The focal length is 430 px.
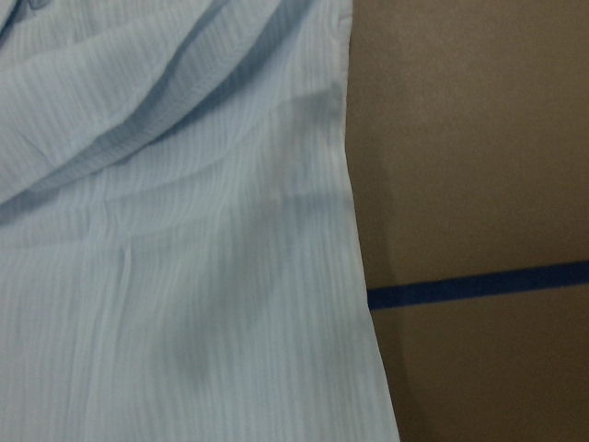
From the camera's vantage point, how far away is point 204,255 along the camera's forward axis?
21.1 centimetres

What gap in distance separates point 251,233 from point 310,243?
29 millimetres

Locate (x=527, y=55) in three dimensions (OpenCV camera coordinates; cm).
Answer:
(11.0, -7.7, 20.0)

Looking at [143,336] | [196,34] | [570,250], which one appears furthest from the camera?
[196,34]

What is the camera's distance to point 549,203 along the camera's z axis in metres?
0.189

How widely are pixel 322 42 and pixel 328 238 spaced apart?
0.093 metres

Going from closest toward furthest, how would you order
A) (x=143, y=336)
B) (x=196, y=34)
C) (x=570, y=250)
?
(x=570, y=250), (x=143, y=336), (x=196, y=34)

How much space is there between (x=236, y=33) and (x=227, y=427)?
0.196 meters

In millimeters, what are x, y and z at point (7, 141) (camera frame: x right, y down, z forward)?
(-168, -46, 248)

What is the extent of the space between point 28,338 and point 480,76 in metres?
0.265

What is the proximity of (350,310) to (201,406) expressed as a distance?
8.3 centimetres

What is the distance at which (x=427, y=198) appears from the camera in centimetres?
20.0

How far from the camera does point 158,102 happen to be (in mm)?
231

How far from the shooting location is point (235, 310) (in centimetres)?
20.3

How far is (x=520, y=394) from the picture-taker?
181mm

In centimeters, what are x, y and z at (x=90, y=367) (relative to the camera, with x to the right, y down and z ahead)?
(-10.3, 7.5, 21.4)

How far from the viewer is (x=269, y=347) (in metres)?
0.195

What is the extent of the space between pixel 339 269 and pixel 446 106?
9.4cm

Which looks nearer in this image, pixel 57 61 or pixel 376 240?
pixel 376 240

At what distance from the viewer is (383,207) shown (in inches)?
8.00

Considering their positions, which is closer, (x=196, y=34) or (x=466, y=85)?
(x=466, y=85)

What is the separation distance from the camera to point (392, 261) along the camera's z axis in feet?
0.652
